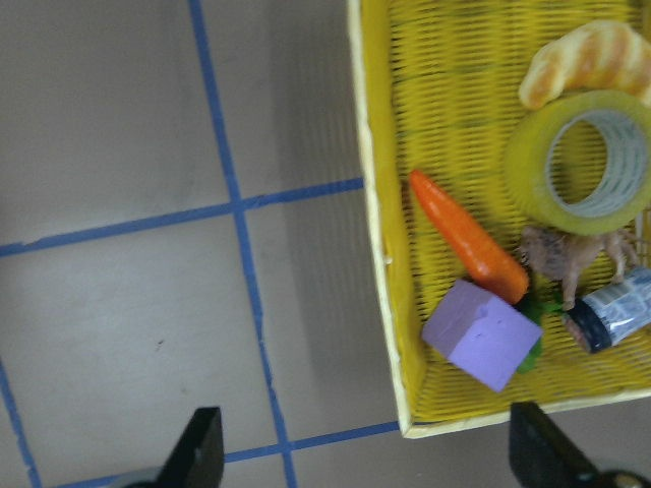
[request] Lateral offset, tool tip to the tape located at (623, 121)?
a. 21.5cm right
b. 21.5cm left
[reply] a. 21.5cm right
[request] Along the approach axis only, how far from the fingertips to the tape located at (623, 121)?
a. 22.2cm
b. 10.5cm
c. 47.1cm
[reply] a. 22.2cm
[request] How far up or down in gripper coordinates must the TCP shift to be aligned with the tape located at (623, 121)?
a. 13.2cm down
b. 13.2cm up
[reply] b. 13.2cm up
